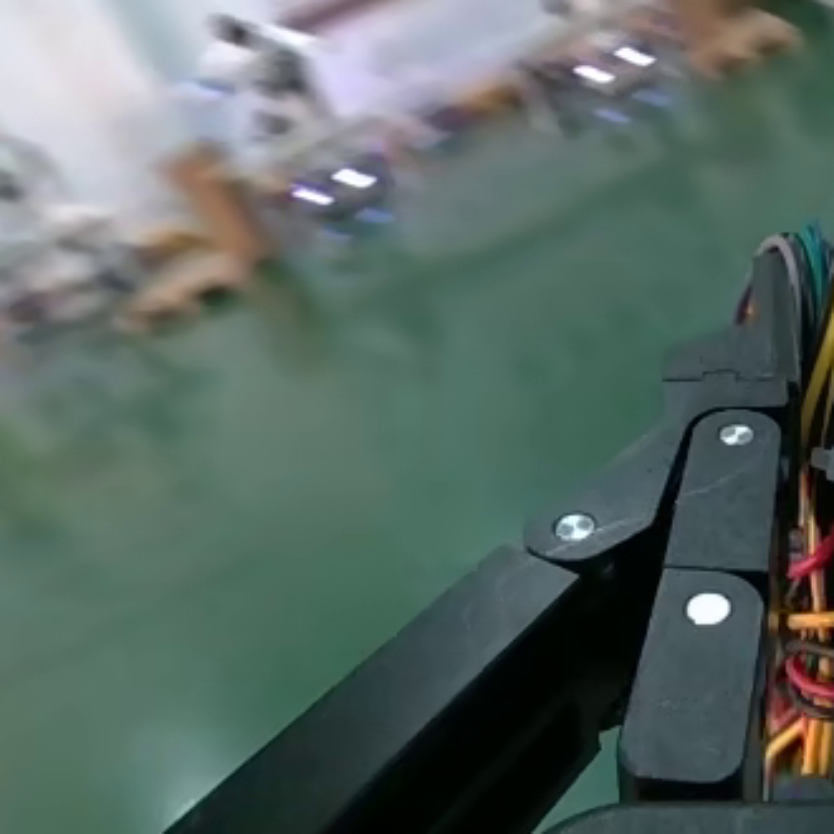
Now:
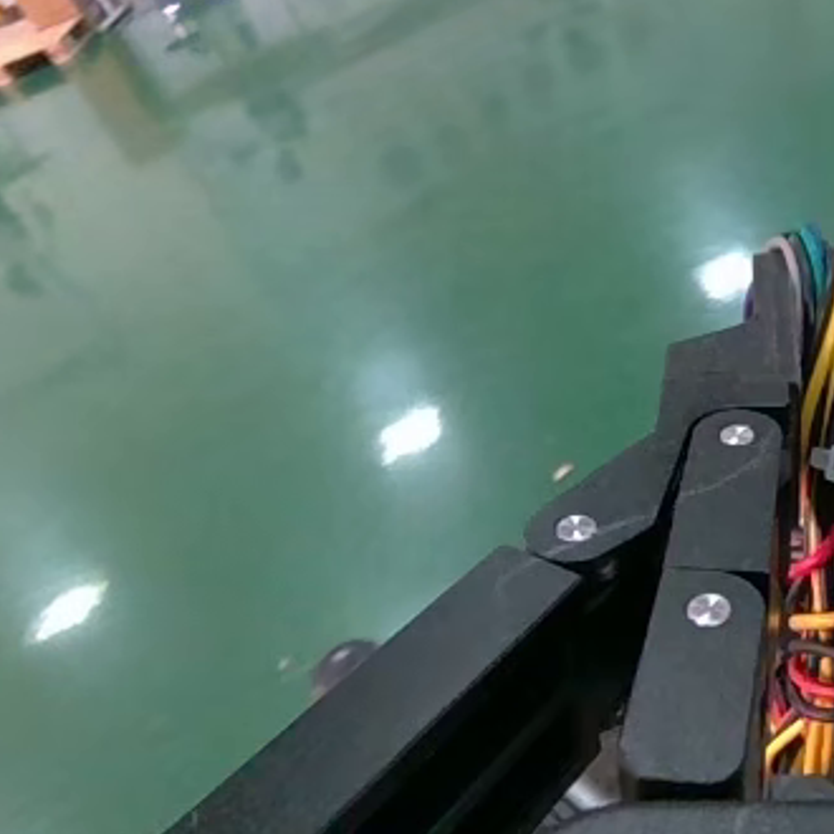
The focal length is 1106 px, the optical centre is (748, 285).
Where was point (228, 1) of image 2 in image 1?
[388, 226]
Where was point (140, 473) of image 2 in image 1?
[290, 695]
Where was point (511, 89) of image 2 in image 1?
[642, 311]
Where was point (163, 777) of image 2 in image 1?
out of view
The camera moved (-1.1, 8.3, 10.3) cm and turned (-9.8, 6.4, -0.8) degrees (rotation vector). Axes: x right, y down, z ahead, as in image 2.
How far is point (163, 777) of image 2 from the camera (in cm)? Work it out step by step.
Match in image 1: out of view, so can't triangulate
Depth ≈ 169.3 cm
